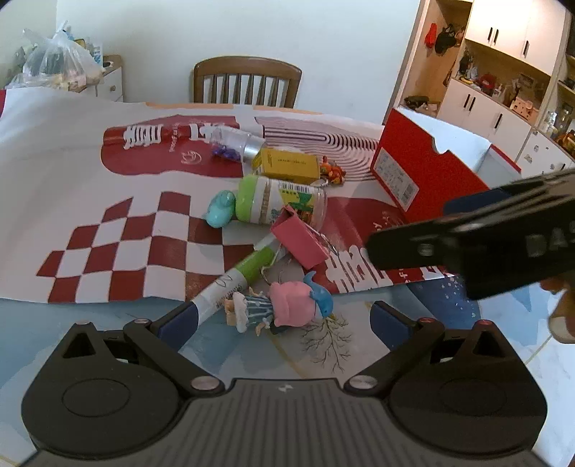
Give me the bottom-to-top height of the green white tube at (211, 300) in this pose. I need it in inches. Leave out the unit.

0.8

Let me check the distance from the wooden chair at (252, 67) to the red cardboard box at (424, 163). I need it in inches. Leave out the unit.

37.4

